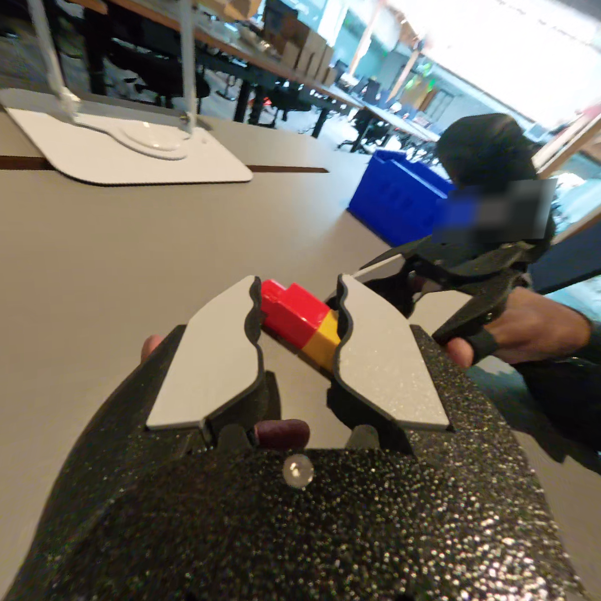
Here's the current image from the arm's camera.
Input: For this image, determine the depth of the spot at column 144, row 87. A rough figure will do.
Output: 1.63 m
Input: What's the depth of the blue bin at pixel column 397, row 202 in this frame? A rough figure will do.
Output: 0.41 m
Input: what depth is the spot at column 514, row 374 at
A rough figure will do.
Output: 0.34 m
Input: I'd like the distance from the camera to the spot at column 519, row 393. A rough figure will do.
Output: 0.31 m
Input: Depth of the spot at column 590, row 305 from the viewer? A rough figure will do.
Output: 3.59 m
